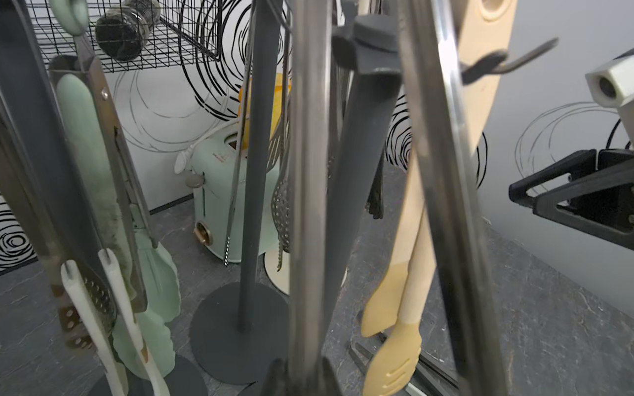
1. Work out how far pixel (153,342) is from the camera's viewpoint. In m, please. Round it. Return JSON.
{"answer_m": 0.21}
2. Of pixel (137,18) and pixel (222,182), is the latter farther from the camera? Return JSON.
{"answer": true}
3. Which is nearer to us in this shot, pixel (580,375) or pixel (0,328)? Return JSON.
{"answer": "pixel (0,328)"}
